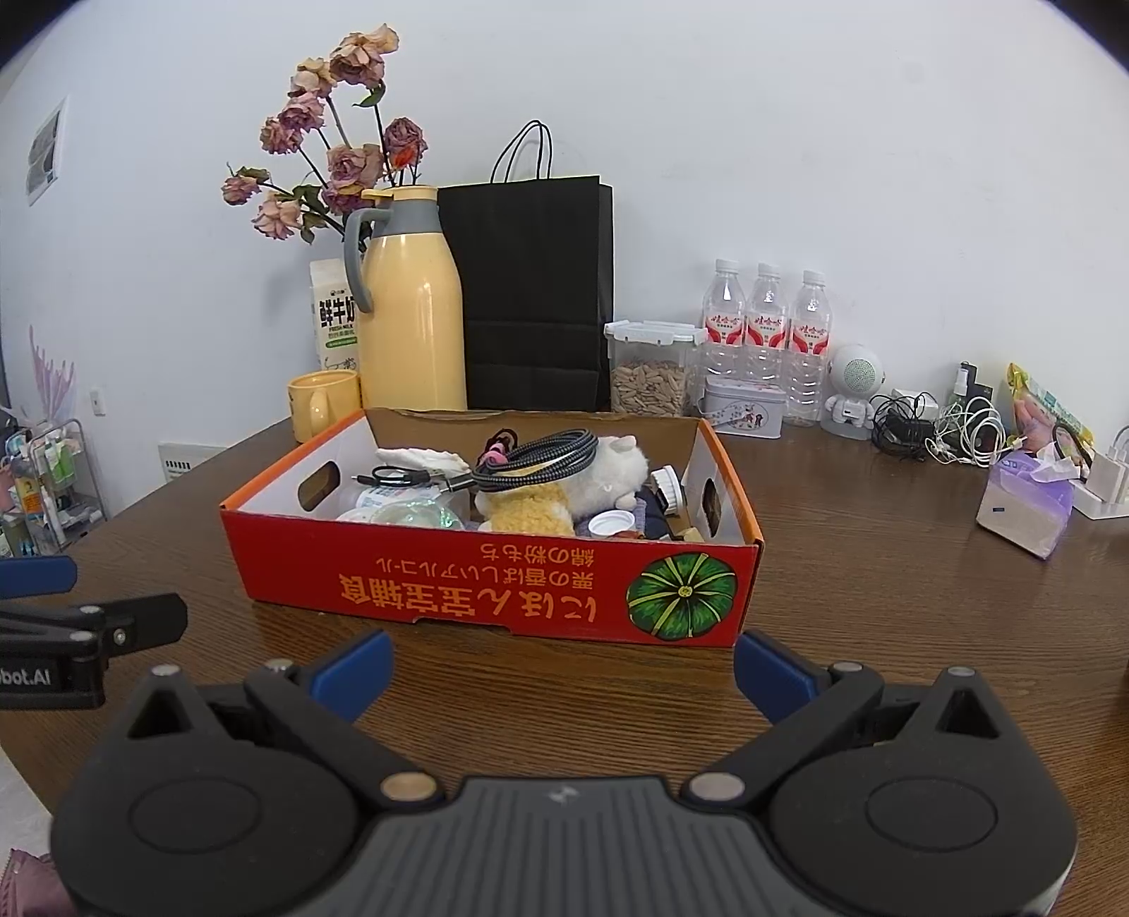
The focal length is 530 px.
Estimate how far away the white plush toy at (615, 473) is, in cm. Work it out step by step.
Actual span ~ 6.3 cm
Edge pixels: (560, 484), (648, 467)
Apparent span = sqrt((648 - 560)**2 + (484 - 467)**2) = 90 px
Depth = focal length * actual span / apparent span = 530 * 6.3 / 90 = 37.1 cm
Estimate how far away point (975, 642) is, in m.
0.274
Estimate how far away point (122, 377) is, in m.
1.085
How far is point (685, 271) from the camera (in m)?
0.696
